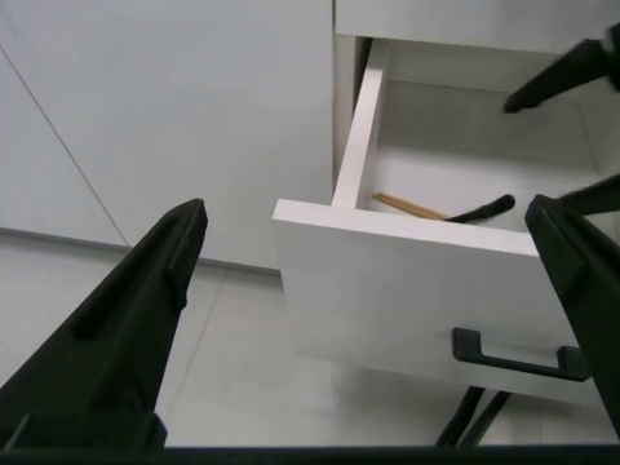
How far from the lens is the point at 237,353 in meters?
0.738

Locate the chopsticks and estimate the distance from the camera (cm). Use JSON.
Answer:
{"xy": [408, 206], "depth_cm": 47.3}

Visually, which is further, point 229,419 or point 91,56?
point 229,419

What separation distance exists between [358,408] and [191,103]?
0.512 metres

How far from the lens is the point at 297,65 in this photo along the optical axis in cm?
43.3

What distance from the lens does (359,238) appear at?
25.6 cm

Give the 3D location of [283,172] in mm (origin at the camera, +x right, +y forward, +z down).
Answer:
(-33, 547, -78)

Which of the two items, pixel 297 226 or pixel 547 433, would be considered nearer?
pixel 297 226

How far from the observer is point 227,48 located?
1.432ft

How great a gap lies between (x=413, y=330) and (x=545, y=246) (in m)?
0.226

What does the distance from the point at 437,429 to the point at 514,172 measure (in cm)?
40.9

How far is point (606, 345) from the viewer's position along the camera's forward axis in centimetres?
8.7

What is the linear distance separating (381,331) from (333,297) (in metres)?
0.059

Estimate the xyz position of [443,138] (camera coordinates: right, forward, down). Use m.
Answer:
(0.180, 0.552, -0.126)

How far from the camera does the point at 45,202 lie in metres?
0.720

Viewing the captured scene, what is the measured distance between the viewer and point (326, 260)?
0.910 ft

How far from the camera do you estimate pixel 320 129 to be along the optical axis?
1.593ft

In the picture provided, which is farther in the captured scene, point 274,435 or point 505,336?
point 274,435
